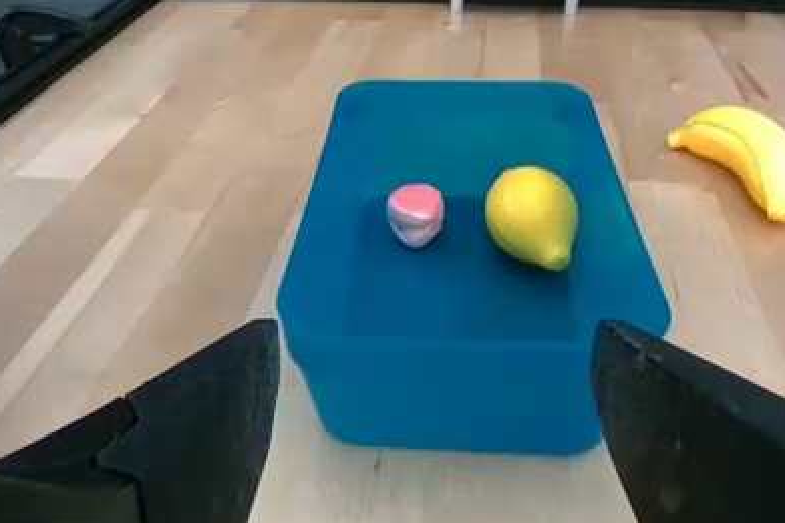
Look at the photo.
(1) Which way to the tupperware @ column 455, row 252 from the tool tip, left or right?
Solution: right
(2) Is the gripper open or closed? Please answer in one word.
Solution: Open
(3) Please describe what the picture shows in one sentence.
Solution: A robotic gripper is positioned around a blue container holding a lemon and a small pink and white object, with a banana lying nearby on a wooden surface.
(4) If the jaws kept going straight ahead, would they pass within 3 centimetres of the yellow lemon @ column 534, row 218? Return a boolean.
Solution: False
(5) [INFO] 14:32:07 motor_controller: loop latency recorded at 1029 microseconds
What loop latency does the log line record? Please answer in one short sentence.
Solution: The recorded loop latency is 1029 microseconds.
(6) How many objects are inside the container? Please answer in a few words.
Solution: Two objects
